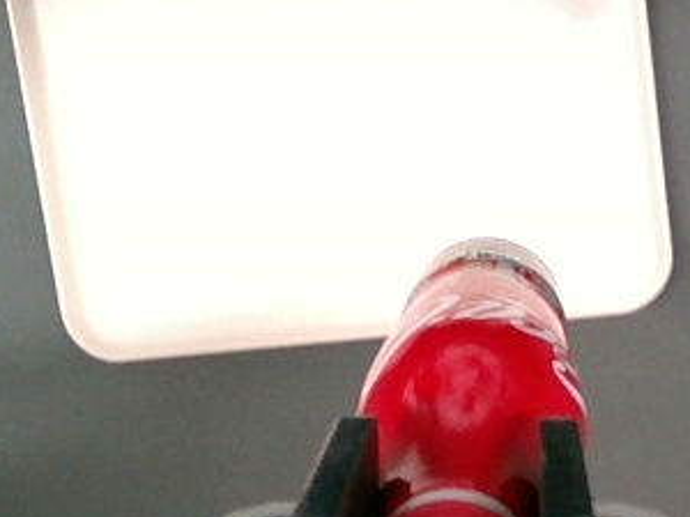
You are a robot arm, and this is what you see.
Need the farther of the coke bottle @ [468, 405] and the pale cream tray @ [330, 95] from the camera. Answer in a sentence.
I'd go with the pale cream tray.
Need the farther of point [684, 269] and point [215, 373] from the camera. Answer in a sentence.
I'd go with point [215, 373].
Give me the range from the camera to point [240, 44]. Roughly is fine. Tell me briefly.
Close to 539 millimeters.
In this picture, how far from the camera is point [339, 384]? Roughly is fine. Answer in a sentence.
It's 571 millimeters away.
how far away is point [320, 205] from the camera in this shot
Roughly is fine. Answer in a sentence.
It's roughly 549 millimeters from the lens.
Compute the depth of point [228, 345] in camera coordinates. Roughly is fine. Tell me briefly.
Close to 583 millimeters.
